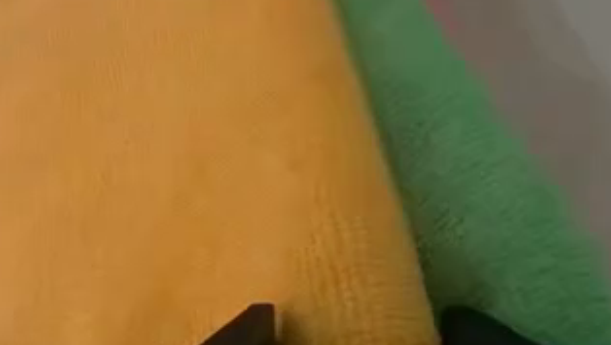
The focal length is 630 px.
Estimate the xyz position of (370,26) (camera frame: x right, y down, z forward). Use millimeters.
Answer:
(14, -32, 142)

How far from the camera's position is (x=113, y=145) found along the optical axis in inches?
6.50

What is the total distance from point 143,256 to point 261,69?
5.0 centimetres

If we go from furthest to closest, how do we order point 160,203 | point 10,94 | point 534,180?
1. point 10,94
2. point 160,203
3. point 534,180

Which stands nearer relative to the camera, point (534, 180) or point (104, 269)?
point (534, 180)

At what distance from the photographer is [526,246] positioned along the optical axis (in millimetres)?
106

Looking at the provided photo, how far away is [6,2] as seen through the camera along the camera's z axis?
21.9cm

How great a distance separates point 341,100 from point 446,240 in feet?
0.11

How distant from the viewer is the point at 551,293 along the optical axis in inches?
3.97

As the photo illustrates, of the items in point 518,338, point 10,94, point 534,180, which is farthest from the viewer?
point 10,94

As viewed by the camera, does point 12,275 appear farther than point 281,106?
Yes

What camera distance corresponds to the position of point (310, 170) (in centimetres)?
11.9

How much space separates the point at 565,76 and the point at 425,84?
4.8cm

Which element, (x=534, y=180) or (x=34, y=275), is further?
(x=34, y=275)

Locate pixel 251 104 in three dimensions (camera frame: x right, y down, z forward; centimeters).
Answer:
(-1.2, -1.4, 13.8)

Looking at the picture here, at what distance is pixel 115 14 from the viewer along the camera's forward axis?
185 millimetres

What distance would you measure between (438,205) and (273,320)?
1.50 inches

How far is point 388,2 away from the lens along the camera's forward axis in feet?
0.47

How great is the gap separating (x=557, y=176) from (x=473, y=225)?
4.7 centimetres

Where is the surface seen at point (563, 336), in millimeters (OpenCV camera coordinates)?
(41, 26, 97)

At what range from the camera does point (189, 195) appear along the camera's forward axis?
142mm

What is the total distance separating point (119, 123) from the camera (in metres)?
0.17

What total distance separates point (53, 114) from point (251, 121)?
0.08m
